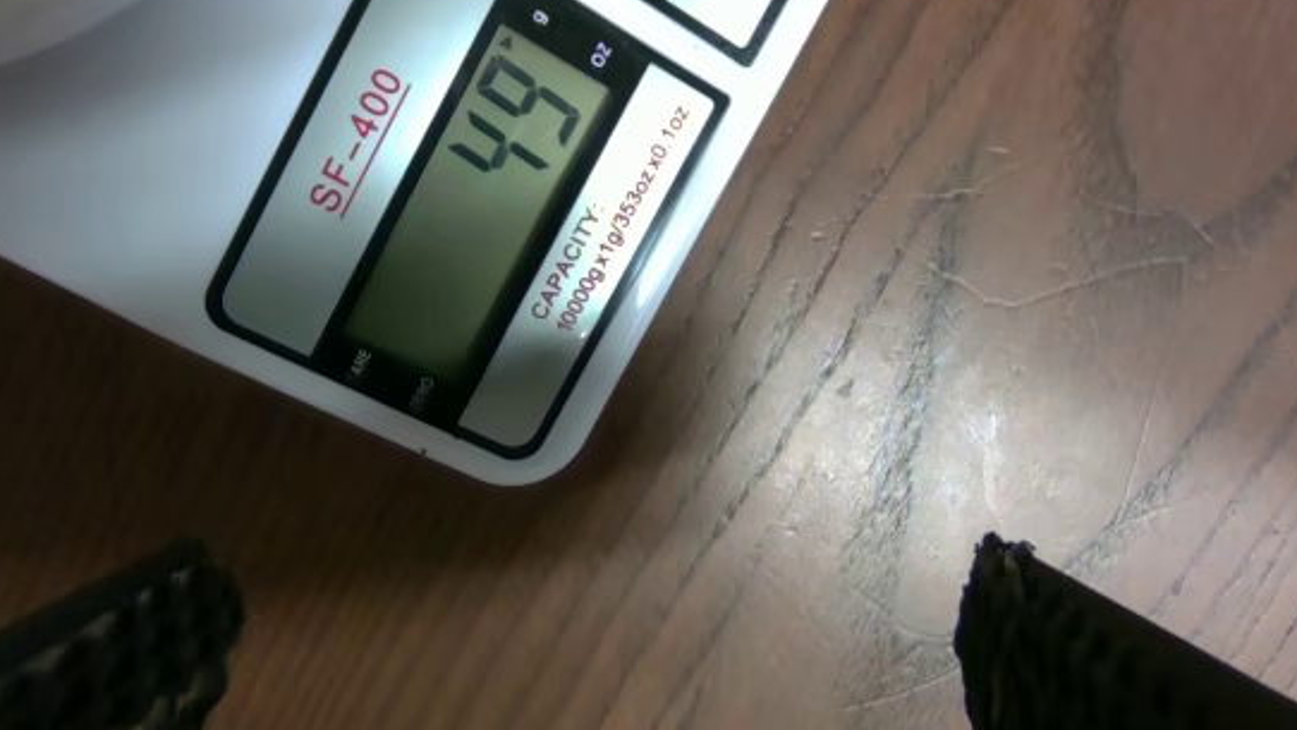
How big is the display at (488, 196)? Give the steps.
Physical size ≈ 5.3 cm
Edge pixels: (405, 360), (559, 60)
Size in the image = √((559 - 405)² + (360 - 60)²) = 337 px
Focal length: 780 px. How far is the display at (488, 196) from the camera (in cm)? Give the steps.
Distance from the camera = focal length × physical size / size in the image = 780 × 5.3 / 337 = 12.3 cm
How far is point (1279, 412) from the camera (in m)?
0.159
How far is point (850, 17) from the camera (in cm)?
14.1
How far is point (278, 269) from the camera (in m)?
0.118
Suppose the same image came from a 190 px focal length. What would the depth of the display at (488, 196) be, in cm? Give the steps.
Distance from the camera = focal length × physical size / size in the image = 190 × 5.3 / 337 = 3.0 cm
